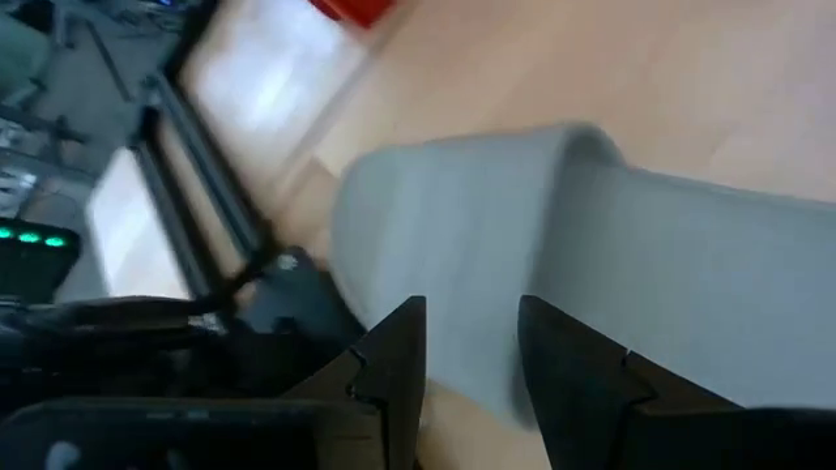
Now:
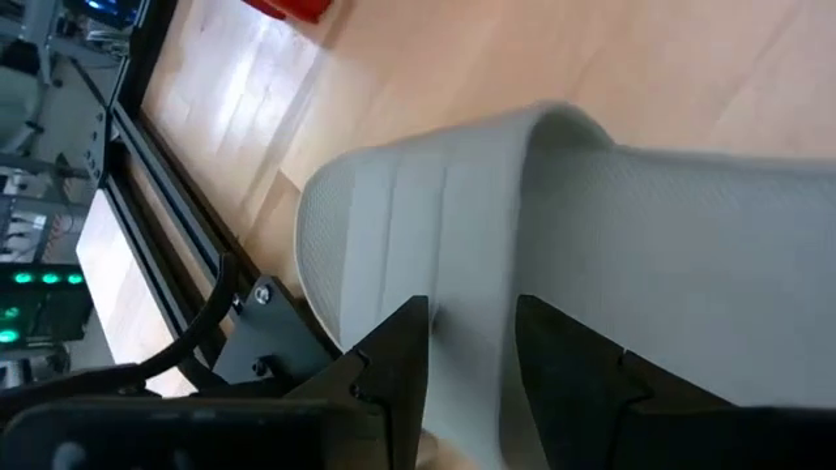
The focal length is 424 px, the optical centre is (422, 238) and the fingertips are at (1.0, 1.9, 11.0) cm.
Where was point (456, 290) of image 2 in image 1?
[477, 283]
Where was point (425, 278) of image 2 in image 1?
[452, 269]
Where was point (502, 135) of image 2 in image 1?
[532, 149]
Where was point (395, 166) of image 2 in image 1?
[432, 164]
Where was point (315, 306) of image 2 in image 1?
[341, 277]
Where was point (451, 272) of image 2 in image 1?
[476, 264]
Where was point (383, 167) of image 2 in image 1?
[421, 165]
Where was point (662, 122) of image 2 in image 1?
[670, 150]
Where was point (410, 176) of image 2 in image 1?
[446, 175]
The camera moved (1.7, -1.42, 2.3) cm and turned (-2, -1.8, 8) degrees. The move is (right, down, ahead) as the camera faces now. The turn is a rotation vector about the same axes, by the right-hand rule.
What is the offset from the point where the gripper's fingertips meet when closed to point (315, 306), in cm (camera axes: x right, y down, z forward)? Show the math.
In image 1: (341, 277)
Lens distortion: small
Corrected for the turn = (341, 277) rotated by (2, 1.8, -8) degrees = (360, 272)
Disparity in x = 360 − 315 = 45 px
Pixels from centre = 360 − 422 = -62 px
Depth = (focal length × move right − pixels from centre × move ahead) / disparity = (424 × 1.7 − (-62) × 2.3) / 45 = (720.8 − (-142.6)) / 45 = 863.4 / 45 = 19.2 cm
Right of the camera = (x − centre x) × depth / focal length = (315 − 422) × 19.2 / 424 = -4.8 cm
Down from the camera = (y − centre y) × depth / focal length = (306 − 238) × 19.2 / 424 = 3.1 cm
Offset = (right, down, depth) − fingertips = (-4.8, 3.1, 19.2) − (1.0, 1.9, 11.0) = (-5.8, 1.2, 8.2) cm
Between the fingers? no
